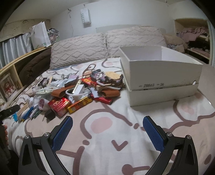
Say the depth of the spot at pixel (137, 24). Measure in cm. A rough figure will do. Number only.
88

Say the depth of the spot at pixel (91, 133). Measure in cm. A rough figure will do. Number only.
15

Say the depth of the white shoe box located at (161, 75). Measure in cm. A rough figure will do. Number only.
15

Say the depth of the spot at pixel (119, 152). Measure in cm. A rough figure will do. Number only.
11

